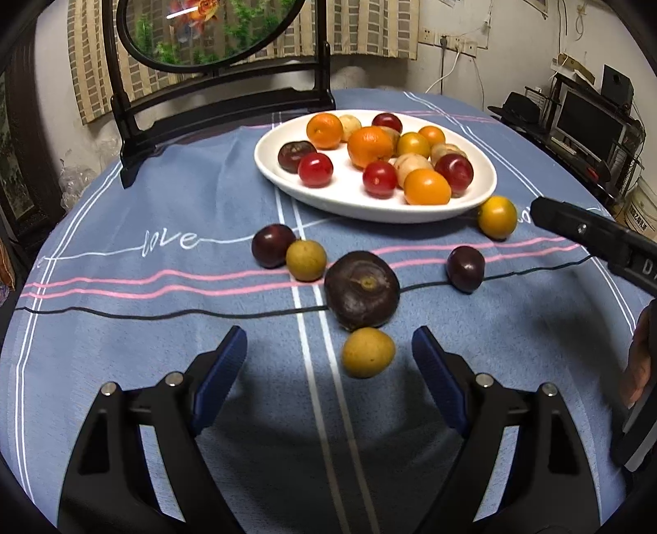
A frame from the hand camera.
Answer this for the image: the point at <272, 241> closer to the camera than the small yellow-brown fruit at <368, 352>?

no

What's the as-the-crow-flies distance from the point at <520, 179> to the dark passion fruit at <361, 290>? No need to be exact. Answer in a sentence.

In the real scene, the point at <520, 179> and the dark passion fruit at <361, 290> are separated by 12 inches, point to point.

Please compare the point at <137, 145> and the point at <236, 443> and say which is nearer to the camera. Answer in a sentence.

Out of the point at <137, 145> and the point at <236, 443>, closest to the camera is the point at <236, 443>.

Depth reading at the dark passion fruit at <361, 290>? No need to be exact. Answer in a sentence.

The dark passion fruit at <361, 290> is at a depth of 5 inches.

